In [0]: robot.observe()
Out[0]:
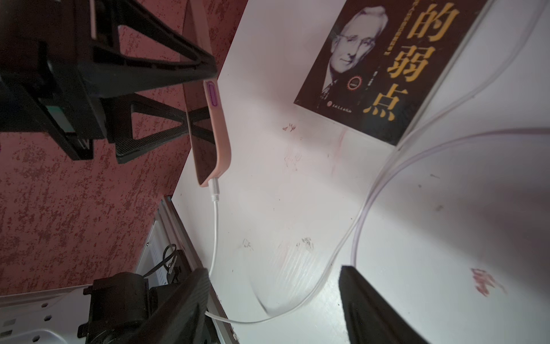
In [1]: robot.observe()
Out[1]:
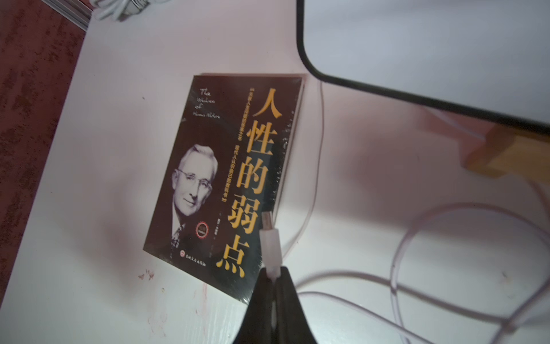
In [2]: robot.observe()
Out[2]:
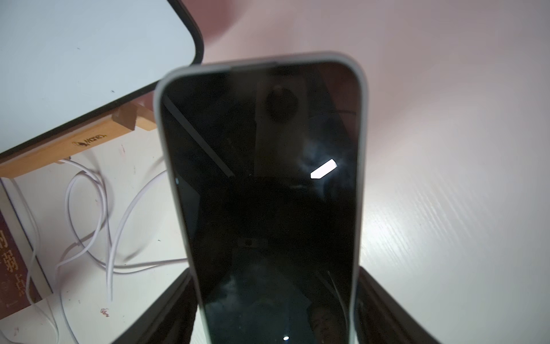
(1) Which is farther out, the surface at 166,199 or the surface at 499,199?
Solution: the surface at 166,199
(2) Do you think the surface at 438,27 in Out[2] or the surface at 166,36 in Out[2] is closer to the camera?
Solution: the surface at 166,36 in Out[2]
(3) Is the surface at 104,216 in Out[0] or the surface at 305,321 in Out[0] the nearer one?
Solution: the surface at 305,321 in Out[0]
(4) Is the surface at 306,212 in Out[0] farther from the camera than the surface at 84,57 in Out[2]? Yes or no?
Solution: yes
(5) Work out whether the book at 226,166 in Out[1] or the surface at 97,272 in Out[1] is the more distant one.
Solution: the surface at 97,272 in Out[1]
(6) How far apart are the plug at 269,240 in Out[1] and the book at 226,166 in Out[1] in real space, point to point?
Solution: 135 mm
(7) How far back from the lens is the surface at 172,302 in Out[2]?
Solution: 68 mm
